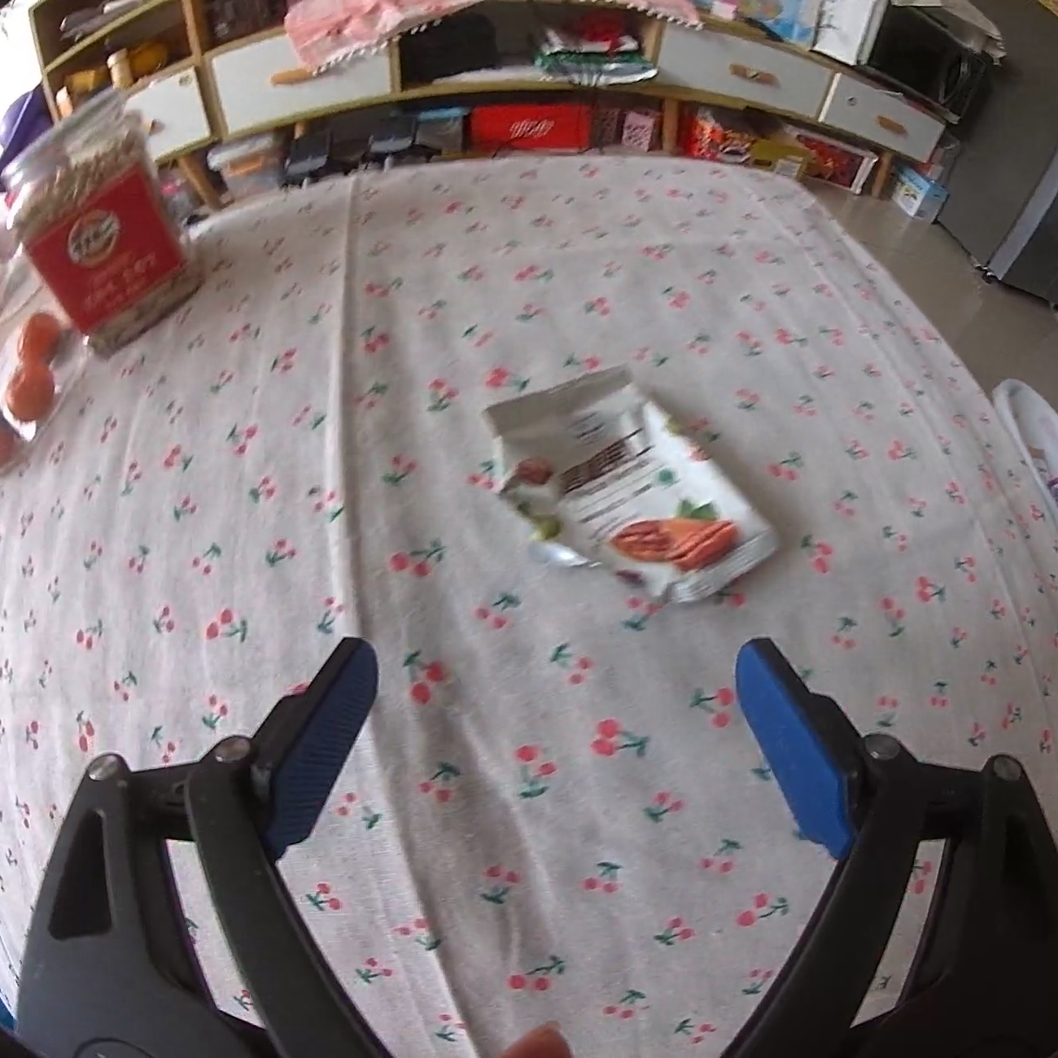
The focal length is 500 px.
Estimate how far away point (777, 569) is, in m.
0.181
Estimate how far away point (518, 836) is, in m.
0.133
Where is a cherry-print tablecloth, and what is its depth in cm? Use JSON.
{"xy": [251, 530], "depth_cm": 16.6}
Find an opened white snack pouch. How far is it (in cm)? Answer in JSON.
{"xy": [631, 489], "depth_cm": 18.7}
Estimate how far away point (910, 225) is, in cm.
107.3
